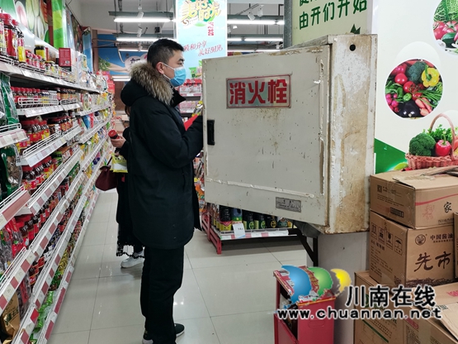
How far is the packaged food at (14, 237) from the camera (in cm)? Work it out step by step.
Edges: (10, 220), (19, 252)
Real span ≈ 18.5 cm
Span in the image = sqrt((19 - 10)^2 + (252 - 220)^2) = 33 px
Focal length ≈ 400 px
Distance from the camera = focal length * real span / span in the image = 400 * 18.5 / 33 = 224.2 cm
